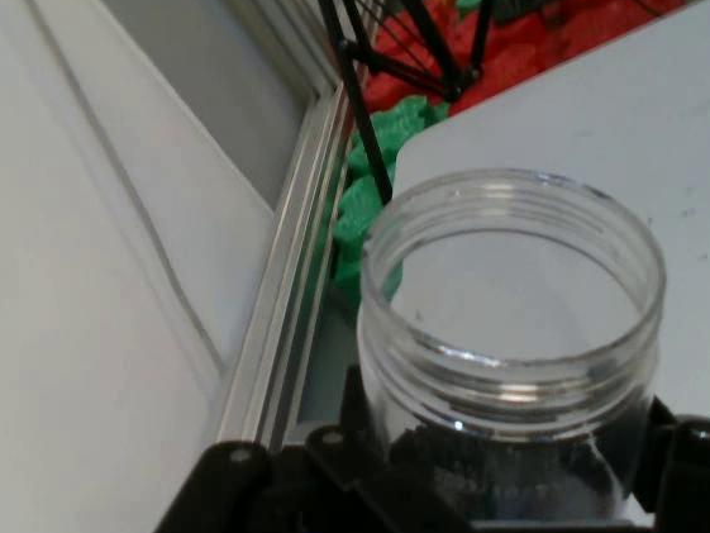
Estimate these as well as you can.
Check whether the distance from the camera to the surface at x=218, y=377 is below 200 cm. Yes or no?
Yes
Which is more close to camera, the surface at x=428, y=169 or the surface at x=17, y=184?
The surface at x=17, y=184
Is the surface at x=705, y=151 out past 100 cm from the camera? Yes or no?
No
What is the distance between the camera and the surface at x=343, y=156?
101.0 cm
